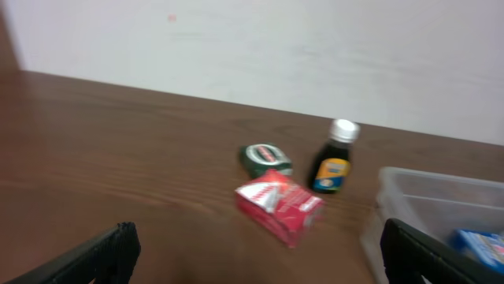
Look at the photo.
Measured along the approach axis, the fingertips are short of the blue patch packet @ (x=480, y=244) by 14cm.
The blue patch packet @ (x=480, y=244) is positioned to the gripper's right.
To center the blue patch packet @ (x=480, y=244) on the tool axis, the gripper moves 26cm to the right and 16cm down.
